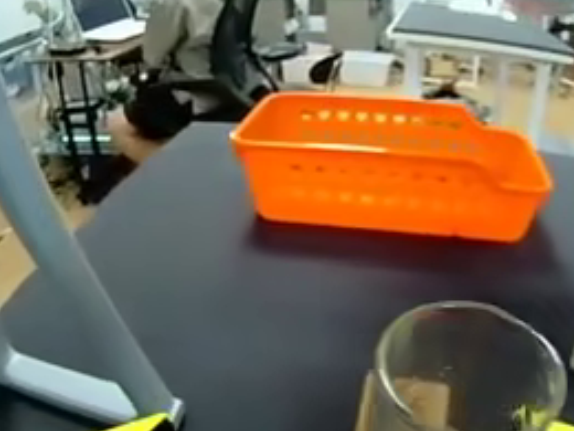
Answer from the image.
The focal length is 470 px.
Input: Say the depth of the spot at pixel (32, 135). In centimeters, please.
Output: I'd say 309.6 cm.
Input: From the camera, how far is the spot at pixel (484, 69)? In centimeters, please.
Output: Looks like 389.1 cm.
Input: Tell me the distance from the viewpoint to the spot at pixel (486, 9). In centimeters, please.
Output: It's 225.9 cm away.
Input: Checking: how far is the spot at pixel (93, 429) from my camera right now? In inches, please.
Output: The depth is 10.3 in.
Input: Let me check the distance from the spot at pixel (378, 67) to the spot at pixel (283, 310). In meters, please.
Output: Looks like 3.332 m.
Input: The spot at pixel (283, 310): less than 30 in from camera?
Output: yes
